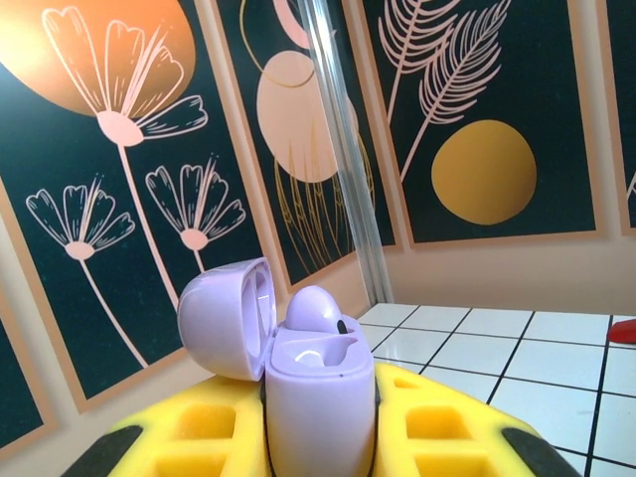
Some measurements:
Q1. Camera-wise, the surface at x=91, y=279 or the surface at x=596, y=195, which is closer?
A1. the surface at x=91, y=279

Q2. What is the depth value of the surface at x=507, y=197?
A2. approx. 66.6 centimeters

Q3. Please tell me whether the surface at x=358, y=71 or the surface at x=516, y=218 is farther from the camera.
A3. the surface at x=358, y=71

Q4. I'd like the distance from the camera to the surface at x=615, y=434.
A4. approx. 36.2 centimeters

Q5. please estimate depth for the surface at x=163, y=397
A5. approx. 50.8 centimeters

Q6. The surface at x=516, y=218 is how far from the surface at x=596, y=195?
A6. approx. 11.8 centimeters

